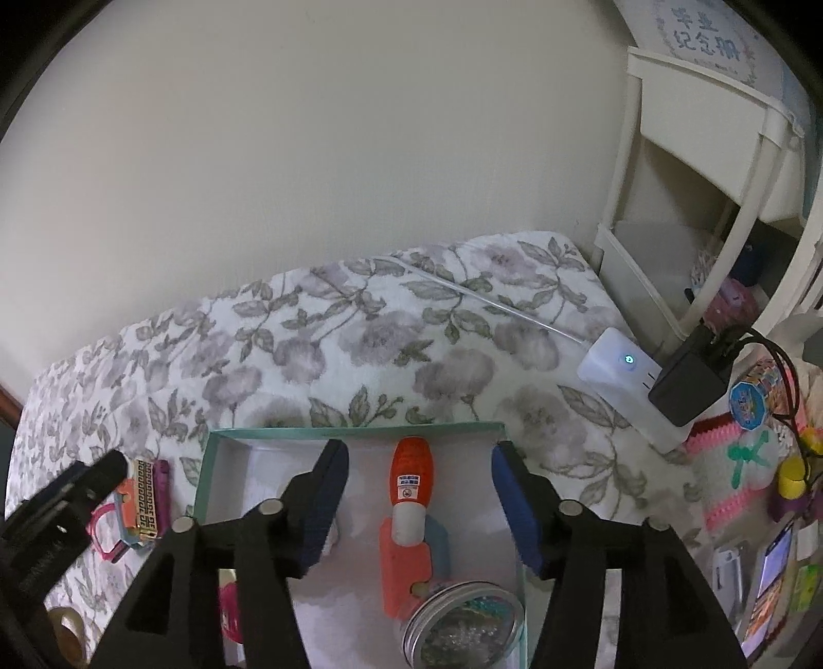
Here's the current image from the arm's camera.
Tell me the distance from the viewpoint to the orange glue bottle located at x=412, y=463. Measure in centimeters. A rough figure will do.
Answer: About 20 centimeters from the camera.
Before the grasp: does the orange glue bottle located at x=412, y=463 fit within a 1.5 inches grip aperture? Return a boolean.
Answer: True
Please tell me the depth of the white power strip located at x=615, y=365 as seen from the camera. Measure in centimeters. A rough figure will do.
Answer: Approximately 22 centimeters.
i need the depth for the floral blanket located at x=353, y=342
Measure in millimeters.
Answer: About 290 millimeters from the camera.
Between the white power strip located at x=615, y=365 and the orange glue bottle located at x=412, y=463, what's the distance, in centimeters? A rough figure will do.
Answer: About 18 centimeters, straight-line.
